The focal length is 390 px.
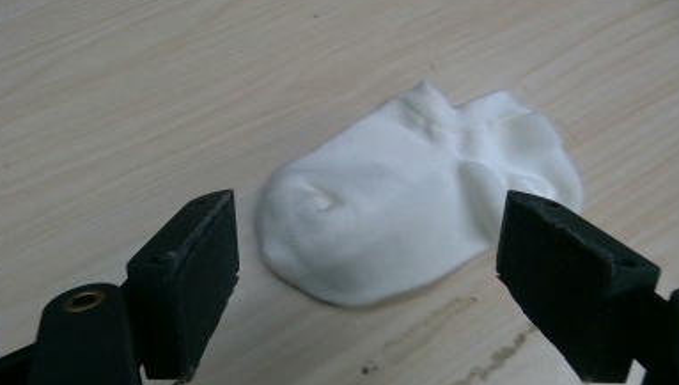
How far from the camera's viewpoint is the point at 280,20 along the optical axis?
21.7 centimetres

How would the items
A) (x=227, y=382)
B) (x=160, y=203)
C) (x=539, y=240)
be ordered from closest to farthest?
(x=539, y=240) → (x=227, y=382) → (x=160, y=203)

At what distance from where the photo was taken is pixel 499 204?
16.3cm

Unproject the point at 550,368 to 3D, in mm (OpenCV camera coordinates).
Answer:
(84, 70, 154)

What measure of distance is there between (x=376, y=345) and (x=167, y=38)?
7.46 inches

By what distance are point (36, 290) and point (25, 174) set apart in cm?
5.5

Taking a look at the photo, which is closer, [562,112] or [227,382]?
[227,382]

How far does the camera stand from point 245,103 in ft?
0.633

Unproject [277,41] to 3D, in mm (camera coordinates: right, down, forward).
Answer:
(-34, -84, 210)

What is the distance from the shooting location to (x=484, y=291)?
16.4cm

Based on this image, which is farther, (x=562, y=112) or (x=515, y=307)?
(x=562, y=112)

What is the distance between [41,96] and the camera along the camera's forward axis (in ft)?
0.614

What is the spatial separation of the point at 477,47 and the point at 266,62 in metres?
0.119

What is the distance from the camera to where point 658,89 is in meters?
0.214

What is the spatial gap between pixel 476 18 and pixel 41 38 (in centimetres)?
24.4

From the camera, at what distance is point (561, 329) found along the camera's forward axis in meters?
0.078

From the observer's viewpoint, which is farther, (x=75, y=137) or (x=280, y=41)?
(x=280, y=41)

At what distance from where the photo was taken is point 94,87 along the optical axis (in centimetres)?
19.2

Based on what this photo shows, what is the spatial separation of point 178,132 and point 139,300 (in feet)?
0.444

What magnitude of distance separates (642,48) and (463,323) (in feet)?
0.654

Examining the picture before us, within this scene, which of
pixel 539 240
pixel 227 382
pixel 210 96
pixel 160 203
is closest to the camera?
pixel 539 240

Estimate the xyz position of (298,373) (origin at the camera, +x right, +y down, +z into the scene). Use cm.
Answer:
(-1.6, 6.9, 14.7)

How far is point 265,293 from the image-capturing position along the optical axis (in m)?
0.158
